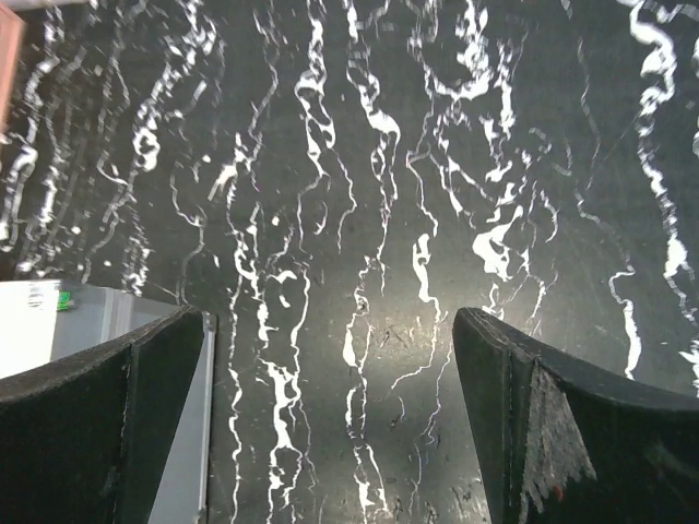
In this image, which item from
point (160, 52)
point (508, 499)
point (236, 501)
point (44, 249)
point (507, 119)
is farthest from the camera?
point (160, 52)

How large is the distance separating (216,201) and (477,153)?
8.72 inches

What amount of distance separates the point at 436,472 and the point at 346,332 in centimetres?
11.6

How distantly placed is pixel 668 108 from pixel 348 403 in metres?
0.331

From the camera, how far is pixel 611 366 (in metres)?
0.294

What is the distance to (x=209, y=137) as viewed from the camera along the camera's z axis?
38.6cm

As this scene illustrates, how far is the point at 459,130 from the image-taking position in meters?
0.349

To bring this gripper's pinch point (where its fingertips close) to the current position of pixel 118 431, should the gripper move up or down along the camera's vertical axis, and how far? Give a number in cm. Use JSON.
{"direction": "down", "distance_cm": 2.0}

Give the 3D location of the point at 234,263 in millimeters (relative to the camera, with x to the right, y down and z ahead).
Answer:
(-96, -2, 355)

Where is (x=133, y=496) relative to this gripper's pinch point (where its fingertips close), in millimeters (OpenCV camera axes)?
(-43, 38, -49)

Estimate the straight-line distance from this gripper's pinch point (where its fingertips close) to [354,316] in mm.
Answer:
182

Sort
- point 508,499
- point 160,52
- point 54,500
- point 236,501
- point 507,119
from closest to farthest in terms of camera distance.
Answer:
point 54,500
point 508,499
point 236,501
point 507,119
point 160,52

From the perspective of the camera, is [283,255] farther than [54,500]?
Yes

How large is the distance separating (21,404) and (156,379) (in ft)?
0.152

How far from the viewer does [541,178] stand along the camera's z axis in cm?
33.0

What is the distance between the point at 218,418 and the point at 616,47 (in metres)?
0.432

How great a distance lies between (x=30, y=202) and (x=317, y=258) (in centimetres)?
28.7

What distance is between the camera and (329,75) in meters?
0.380

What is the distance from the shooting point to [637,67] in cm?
33.7

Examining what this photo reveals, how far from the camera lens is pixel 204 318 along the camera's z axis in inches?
13.64

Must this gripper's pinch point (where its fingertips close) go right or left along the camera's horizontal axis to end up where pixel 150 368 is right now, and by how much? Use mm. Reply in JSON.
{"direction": "left", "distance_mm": 43}

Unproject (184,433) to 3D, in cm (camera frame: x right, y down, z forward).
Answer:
(-12.4, 12.5, 31.8)

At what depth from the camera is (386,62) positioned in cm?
37.3

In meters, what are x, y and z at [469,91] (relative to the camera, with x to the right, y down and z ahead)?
(0.099, -0.145, 0.355)

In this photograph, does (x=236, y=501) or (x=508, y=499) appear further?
(x=236, y=501)

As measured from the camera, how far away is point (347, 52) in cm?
38.2
